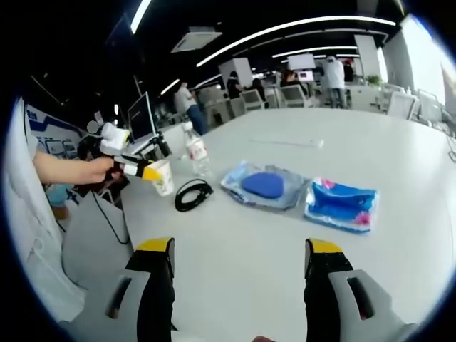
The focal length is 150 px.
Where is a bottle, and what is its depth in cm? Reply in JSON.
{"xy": [195, 149], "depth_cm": 43.3}
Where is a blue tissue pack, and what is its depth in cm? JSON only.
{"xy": [336, 206], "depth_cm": 22.5}
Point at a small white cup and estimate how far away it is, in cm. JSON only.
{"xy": [164, 185], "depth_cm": 38.6}
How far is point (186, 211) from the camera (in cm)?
35.2
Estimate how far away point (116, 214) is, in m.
0.390
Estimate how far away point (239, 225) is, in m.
0.276
